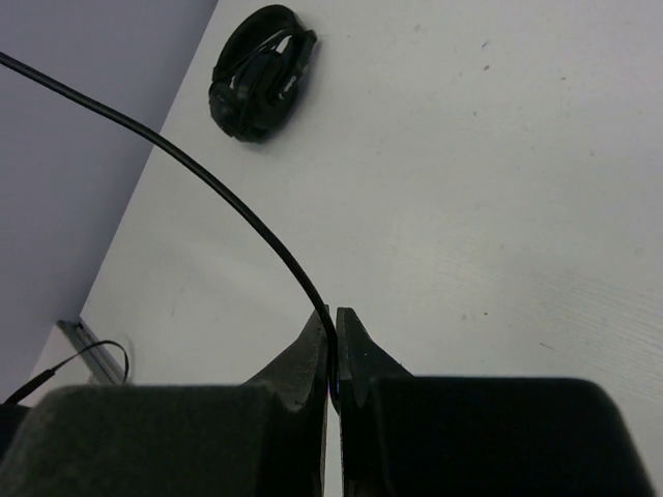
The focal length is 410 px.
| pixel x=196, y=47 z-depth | 77.4 centimeters |
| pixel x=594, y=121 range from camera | 30.8 centimeters |
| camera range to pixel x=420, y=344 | 34.0 centimeters |
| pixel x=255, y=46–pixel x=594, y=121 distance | 48.1 centimeters |
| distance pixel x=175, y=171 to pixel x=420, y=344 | 50.2 centimeters |
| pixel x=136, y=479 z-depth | 2.9 centimeters |
